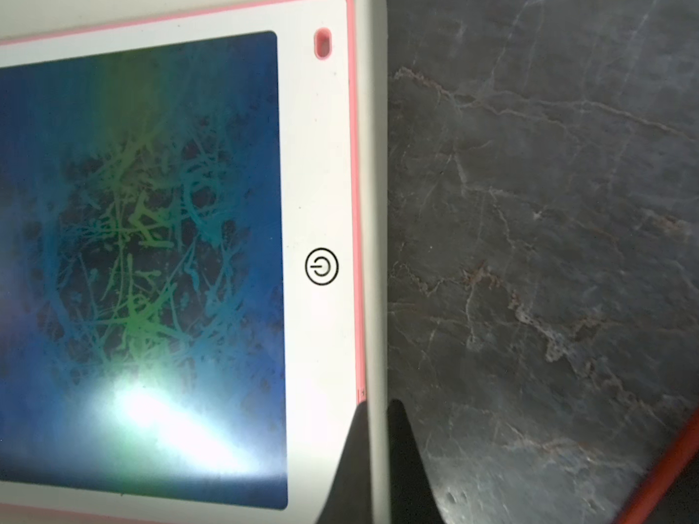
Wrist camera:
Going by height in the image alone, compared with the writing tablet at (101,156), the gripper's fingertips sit lower.
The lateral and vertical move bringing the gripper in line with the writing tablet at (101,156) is 11.7 cm left and 5.6 cm up.
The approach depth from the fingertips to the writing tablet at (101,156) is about 7.3 cm.
